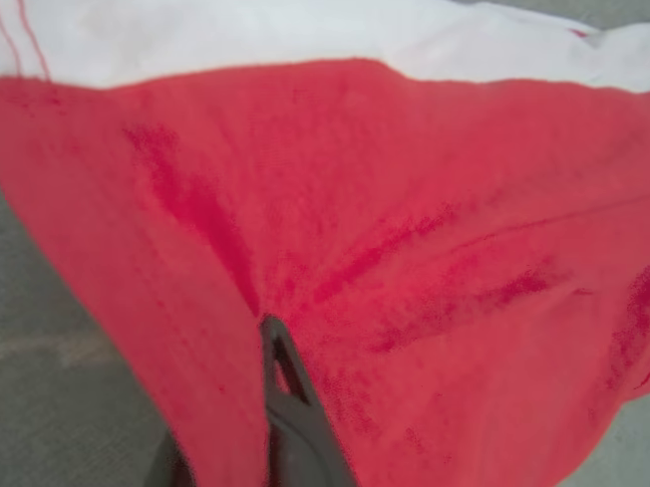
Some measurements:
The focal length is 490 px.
Find the depth of the surface at column 15, row 318. Answer in a sentence. -> The surface at column 15, row 318 appears at a camera distance of 10.9 centimeters.
depth of the surface at column 12, row 440
Answer in a sentence. -> The surface at column 12, row 440 is at a depth of 10.6 centimeters.
Is the surface at column 8, row 454 farther from the camera than the surface at column 419, row 18? -> No.
Could you work out the distance between the surface at column 419, row 18 and the surface at column 112, row 385? Answer in a sentence. -> The 3D distance between the surface at column 419, row 18 and the surface at column 112, row 385 comes to 14.0 centimeters.
The surface at column 124, row 407 is less than 6 centimeters from camera, true? -> No.
does the surface at column 5, row 393 exceed 30 centimeters in distance from the camera -> No.
